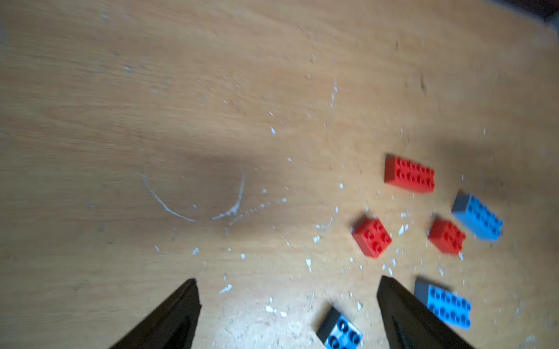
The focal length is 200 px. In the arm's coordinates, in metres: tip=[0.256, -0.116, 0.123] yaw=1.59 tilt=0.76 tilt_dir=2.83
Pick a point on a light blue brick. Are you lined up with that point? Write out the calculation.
Light blue brick: pixel (470, 211)
Going straight down, the gripper lands at: (252, 255)
Offset right in the image ≈ 0.291 m
Offset up in the image ≈ 0.044 m
Image right, in the arm's axes = (cos(yaw), sin(yaw)) = (cos(1.59), sin(1.59)) = (-0.019, 1.000)
Image up, in the arm's axes = (-sin(yaw), cos(yaw)) = (-1.000, -0.019)
Move = offset right × image right + offset up × image up = 0.291 × (-0.019, 1.000) + 0.044 × (-1.000, -0.019) = (-0.050, 0.290) m
Goal = tip + move = (0.256, -0.116) + (-0.050, 0.290) = (0.206, 0.174) m
Length of the move = √((-0.050)² + 0.290²) = 0.294 m
Lined up (within 0.02 m)? 0.294 ≥ 0.02, so no
